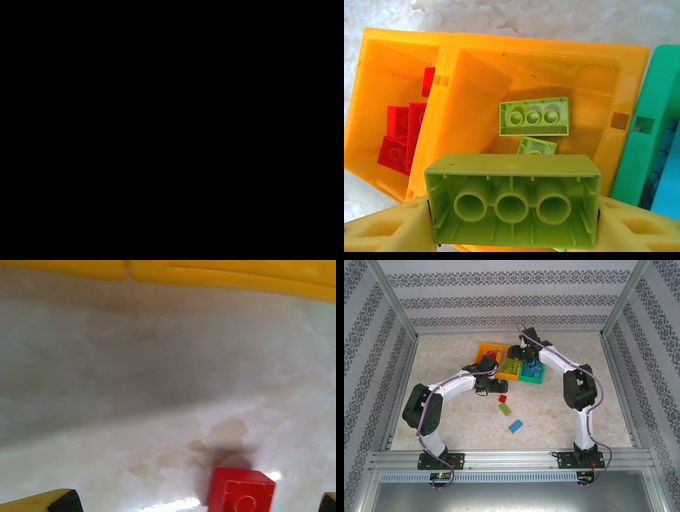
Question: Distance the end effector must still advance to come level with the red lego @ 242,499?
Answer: 1.4 inches.

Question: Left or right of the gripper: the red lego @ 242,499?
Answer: Right, as far as I can tell.

